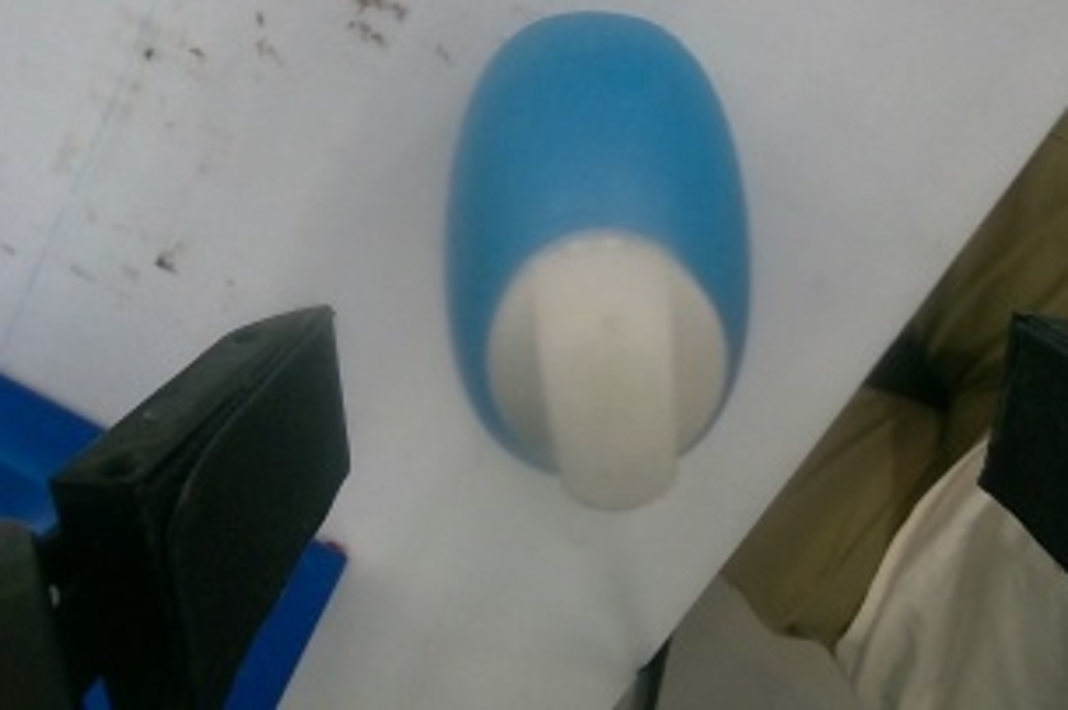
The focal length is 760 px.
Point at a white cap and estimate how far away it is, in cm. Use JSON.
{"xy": [607, 355], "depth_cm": 9.4}
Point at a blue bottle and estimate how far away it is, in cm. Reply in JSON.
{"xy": [597, 239], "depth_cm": 10.5}
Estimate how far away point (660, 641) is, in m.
0.339
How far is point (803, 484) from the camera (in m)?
0.469
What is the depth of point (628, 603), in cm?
33.3
